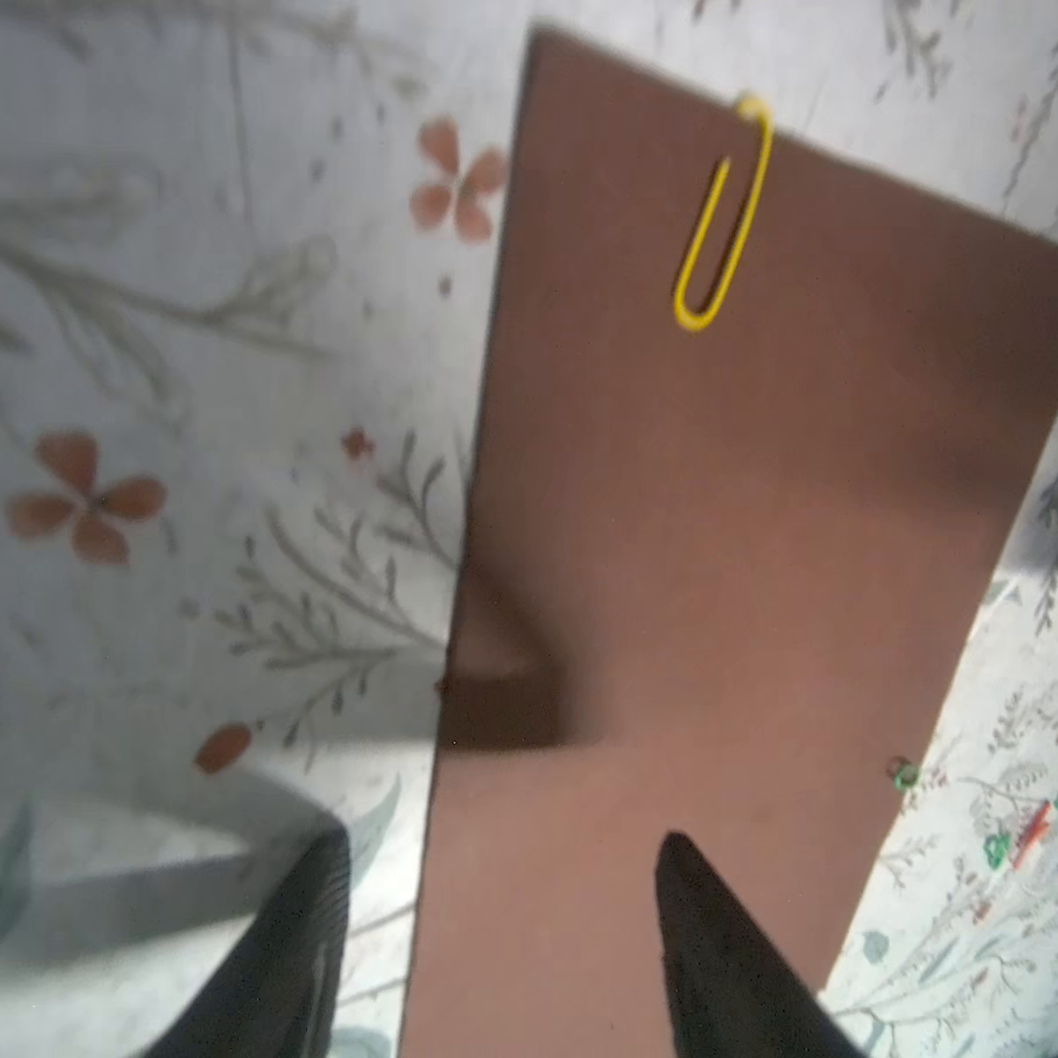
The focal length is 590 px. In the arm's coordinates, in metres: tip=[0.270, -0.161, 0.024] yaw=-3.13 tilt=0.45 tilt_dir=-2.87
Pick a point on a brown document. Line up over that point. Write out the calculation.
Brown document: at (746, 501)
Spot straight below the gripper: (467, 807)
Gap right in the picture ≈ 0.056 m
Gap up in the picture ≈ 0.047 m
Picture right, in the arm's axes = (cos(yaw), sin(yaw)) = (cos(-3.13), sin(-3.13)) = (-1.000, -0.012)
Picture up, in the arm's axes = (-sin(yaw), cos(yaw)) = (0.012, -1.000)
Move = gap right × picture right + gap up × picture up = 0.056 × (-1.000, -0.012) + 0.047 × (0.012, -1.000) = (-0.055, -0.048) m
Goal = tip + move = (0.270, -0.161) + (-0.055, -0.048) = (0.215, -0.209) m
Length of the move = √((-0.055)² + (-0.048)²) = 0.073 m
Lined up before the move (within 0.02 m)? 0.073 ≥ 0.02, so no
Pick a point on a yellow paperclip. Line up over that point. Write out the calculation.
Yellow paperclip: at (752, 108)
Spot straight below the gripper: (467, 807)
Gap right in the picture ≈ 0.045 m
Gap up in the picture ≈ 0.103 m
Picture right, in the arm's axes = (cos(yaw), sin(yaw)) = (cos(-3.13), sin(-3.13)) = (-1.000, -0.012)
Picture up, in the arm's axes = (-sin(yaw), cos(yaw)) = (0.012, -1.000)
Move = gap right × picture right + gap up × picture up = 0.045 × (-1.000, -0.012) + 0.103 × (0.012, -1.000) = (-0.044, -0.104) m
Goal = tip + move = (0.270, -0.161) + (-0.044, -0.104) = (0.226, -0.265) m
Length of the move = √((-0.044)² + (-0.104)²) = 0.113 m
Lined up before the move (within 0.02 m)? 0.113 ≥ 0.02, so no
